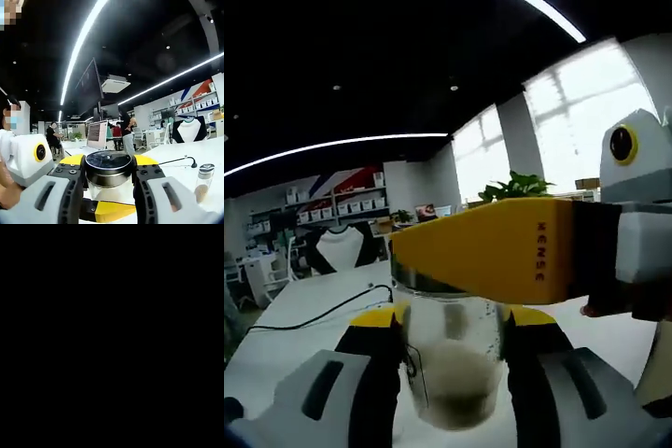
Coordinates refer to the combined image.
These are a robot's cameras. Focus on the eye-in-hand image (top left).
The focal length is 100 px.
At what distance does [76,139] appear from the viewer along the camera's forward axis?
2.930 m

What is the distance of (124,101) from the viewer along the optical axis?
5.397 metres

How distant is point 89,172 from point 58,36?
8.025ft

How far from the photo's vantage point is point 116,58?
2.562 metres

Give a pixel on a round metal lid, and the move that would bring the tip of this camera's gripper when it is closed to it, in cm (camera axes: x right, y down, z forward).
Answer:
(109,164), offset (-0.9, -0.1, -3.8)

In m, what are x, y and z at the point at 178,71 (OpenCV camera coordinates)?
(2.766, -1.648, 3.169)

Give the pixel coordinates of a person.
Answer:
[2,140]

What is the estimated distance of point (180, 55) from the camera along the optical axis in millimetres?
2240

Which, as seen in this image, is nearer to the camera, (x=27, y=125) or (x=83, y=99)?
(x=83, y=99)

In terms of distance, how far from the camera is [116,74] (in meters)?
3.317

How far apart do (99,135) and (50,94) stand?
4117mm

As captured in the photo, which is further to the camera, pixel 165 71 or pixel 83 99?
pixel 165 71

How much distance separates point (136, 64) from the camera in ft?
9.404

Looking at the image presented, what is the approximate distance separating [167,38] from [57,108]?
5794 millimetres

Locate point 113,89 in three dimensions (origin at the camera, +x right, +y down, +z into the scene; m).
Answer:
(0.064, -0.854, 3.643)

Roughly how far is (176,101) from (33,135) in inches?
222.85

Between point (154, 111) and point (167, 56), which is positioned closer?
point (167, 56)

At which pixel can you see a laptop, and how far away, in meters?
(96, 135), 0.878 meters

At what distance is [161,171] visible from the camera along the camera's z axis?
0.064 metres

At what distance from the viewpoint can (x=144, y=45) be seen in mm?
2067
